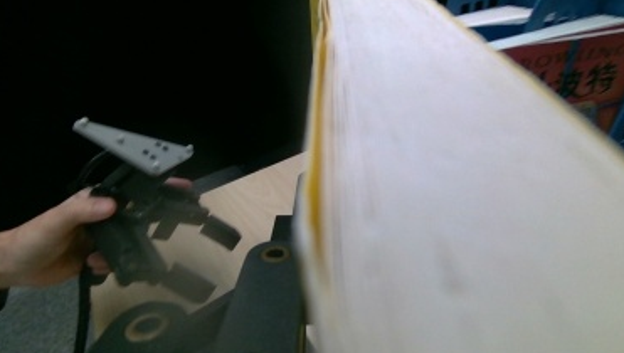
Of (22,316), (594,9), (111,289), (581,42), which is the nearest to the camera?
(581,42)

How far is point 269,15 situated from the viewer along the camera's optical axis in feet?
3.030

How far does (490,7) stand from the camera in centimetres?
35.0

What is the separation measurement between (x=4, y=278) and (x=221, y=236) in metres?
0.174

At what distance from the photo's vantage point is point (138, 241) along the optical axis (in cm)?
29.9

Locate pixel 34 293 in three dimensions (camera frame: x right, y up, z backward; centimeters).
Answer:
(-102.9, -43.4, -138.3)

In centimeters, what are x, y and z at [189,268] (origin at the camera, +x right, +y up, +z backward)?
(-14.6, -10.9, -44.0)

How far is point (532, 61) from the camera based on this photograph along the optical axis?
25.7 cm

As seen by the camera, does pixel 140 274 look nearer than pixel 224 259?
Yes

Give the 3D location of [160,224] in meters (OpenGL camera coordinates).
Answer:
(-0.144, -0.046, -0.352)

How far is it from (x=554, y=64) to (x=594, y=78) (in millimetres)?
36

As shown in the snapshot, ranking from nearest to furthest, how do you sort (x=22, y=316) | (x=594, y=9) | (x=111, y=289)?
(x=594, y=9) < (x=111, y=289) < (x=22, y=316)

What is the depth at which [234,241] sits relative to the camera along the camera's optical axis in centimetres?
38.5

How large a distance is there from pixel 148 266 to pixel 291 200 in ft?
0.859

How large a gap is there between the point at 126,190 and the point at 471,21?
0.328 metres

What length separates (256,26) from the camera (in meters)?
0.924

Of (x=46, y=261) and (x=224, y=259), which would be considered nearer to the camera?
(x=46, y=261)

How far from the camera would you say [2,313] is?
1.324 m

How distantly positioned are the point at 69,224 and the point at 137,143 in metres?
0.081

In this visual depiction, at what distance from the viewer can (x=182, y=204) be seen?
1.180 ft

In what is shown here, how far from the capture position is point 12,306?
4.408ft

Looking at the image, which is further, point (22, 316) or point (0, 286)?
point (22, 316)

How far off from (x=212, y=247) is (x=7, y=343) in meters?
1.227
